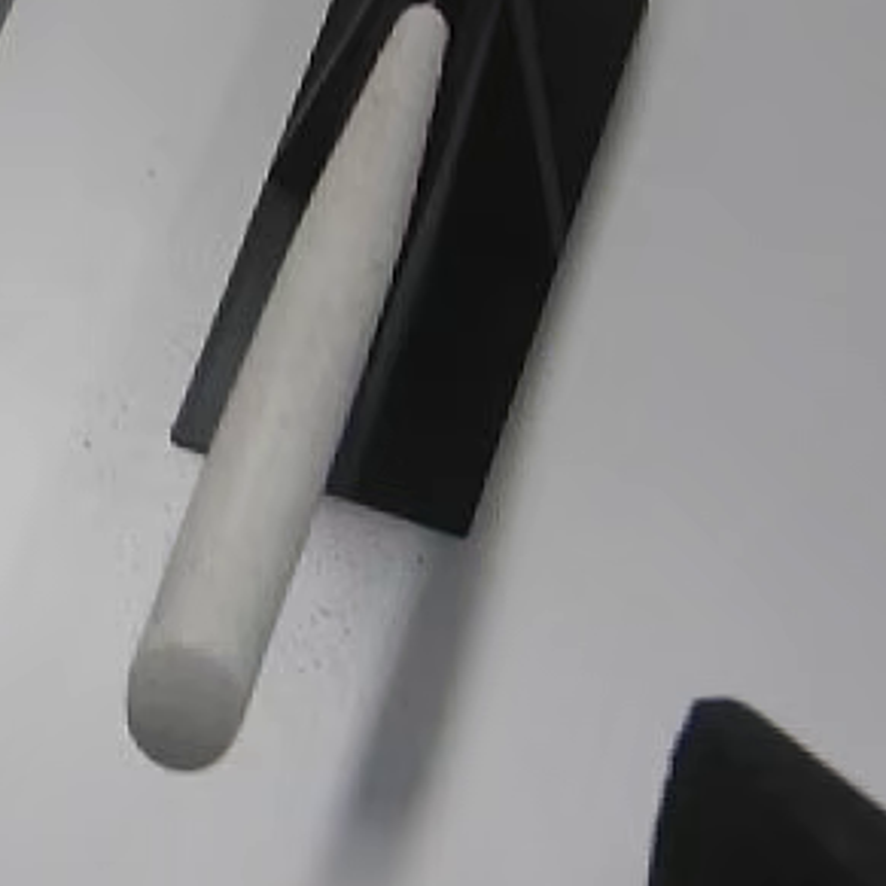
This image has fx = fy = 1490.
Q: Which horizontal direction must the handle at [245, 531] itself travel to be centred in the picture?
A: right
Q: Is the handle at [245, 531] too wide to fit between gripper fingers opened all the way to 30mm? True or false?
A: false
